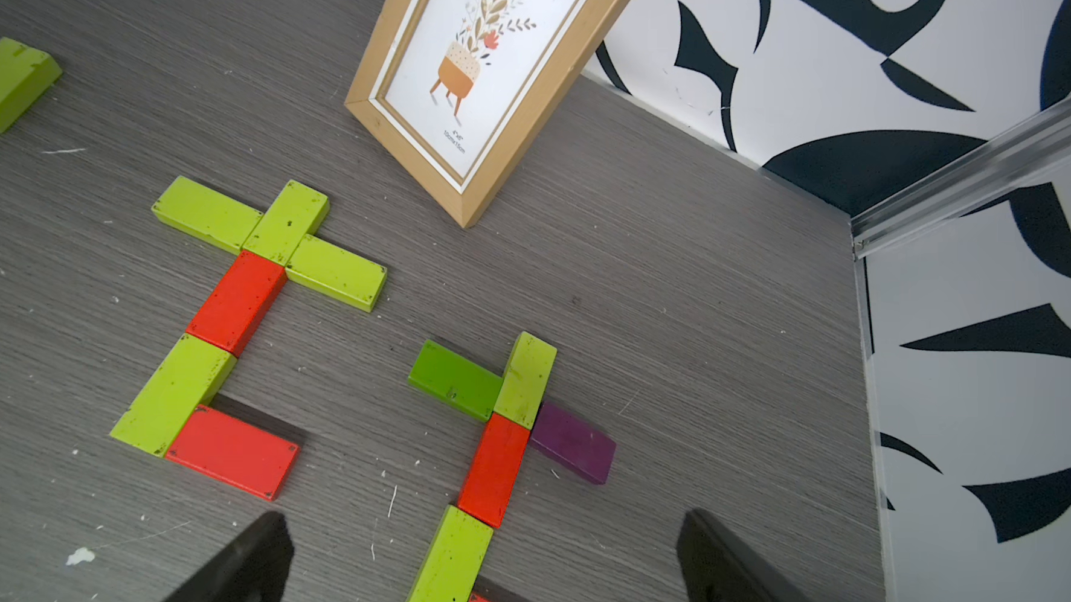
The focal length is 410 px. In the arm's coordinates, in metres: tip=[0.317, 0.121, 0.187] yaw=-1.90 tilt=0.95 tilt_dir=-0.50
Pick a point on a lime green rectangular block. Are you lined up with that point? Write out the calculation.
Lime green rectangular block: pixel (438, 595)
Where the gripper would land if lowered vertically: (430, 522)
Offset right in the image ~ 0.006 m
Offset up in the image ~ -0.034 m
Image right, in the arm's axes = (cos(yaw), sin(yaw)) = (cos(-1.90), sin(-1.90)) = (-0.323, -0.946)
Image up, in the arm's axes = (-sin(yaw), cos(yaw)) = (0.946, -0.323)
Move = offset right * image right + offset up * image up = 0.006 * (-0.323, -0.946) + (-0.034) * (0.946, -0.323) = (-0.034, 0.005) m
Target = tip + move = (0.317, 0.121) + (-0.034, 0.005) = (0.283, 0.126) m
Length of the move = sqrt((-0.034)**2 + 0.005**2) = 0.034 m
Lined up (within 0.02 m)? 0.034 >= 0.02, so no
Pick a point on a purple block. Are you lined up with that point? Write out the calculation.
Purple block: pixel (563, 437)
Where the gripper would land if lowered vertically: (430, 522)
Offset right in the image ~ 0.085 m
Offset up in the image ~ 0.048 m
Image right, in the arm's axes = (cos(yaw), sin(yaw)) = (cos(-1.90), sin(-1.90)) = (-0.323, -0.946)
Image up, in the arm's axes = (-sin(yaw), cos(yaw)) = (0.946, -0.323)
Move = offset right * image right + offset up * image up = 0.085 * (-0.323, -0.946) + 0.048 * (0.946, -0.323) = (0.018, -0.096) m
Target = tip + move = (0.317, 0.121) + (0.018, -0.096) = (0.335, 0.025) m
Length of the move = sqrt(0.018**2 + (-0.096)**2) = 0.098 m
Lined up (within 0.02 m)? 0.098 >= 0.02, so no
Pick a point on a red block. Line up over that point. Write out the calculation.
Red block: pixel (233, 452)
Where the gripper would land if lowered vertically: (430, 522)
Offset right in the image ~ -0.112 m
Offset up in the image ~ 0.031 m
Image right, in the arm's axes = (cos(yaw), sin(yaw)) = (cos(-1.90), sin(-1.90)) = (-0.323, -0.946)
Image up, in the arm's axes = (-sin(yaw), cos(yaw)) = (0.946, -0.323)
Move = offset right * image right + offset up * image up = -0.112 * (-0.323, -0.946) + 0.031 * (0.946, -0.323) = (0.066, 0.096) m
Target = tip + move = (0.317, 0.121) + (0.066, 0.096) = (0.383, 0.217) m
Length of the move = sqrt(0.066**2 + 0.096**2) = 0.116 m
Lined up before the move (within 0.02 m)? 0.116 >= 0.02, so no
